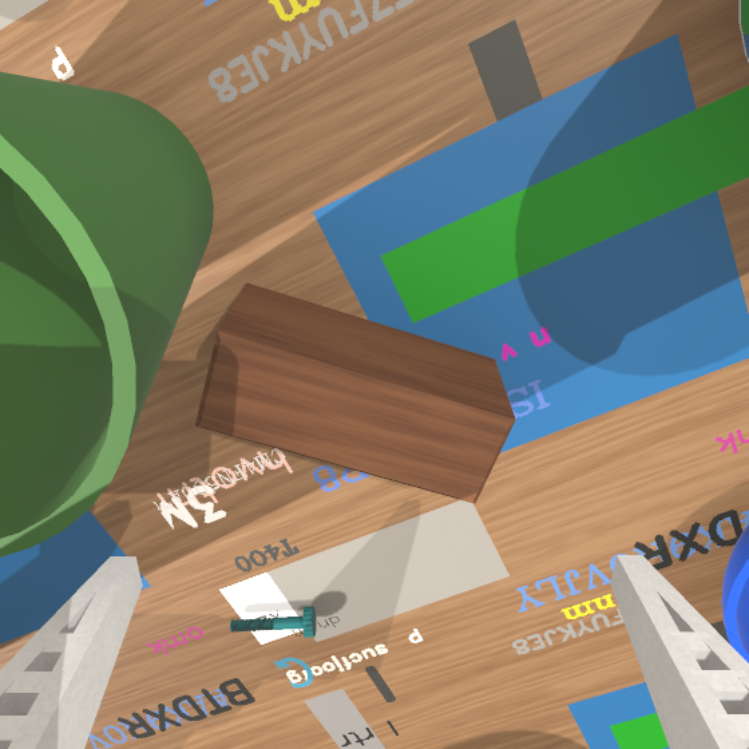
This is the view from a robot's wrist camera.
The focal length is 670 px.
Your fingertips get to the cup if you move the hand 76 mm to the left, 22 mm up and 61 mm forward.
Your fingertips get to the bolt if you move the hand 31 mm to the left, 93 mm down and 72 mm forward.
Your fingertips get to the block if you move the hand 4 mm to the left, 8 mm up and 45 mm forward.
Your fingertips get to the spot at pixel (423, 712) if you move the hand 18 mm to the right, 143 mm down and 76 mm forward.
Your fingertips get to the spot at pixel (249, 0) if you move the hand 28 mm to the left, 86 mm up and 83 mm forward.
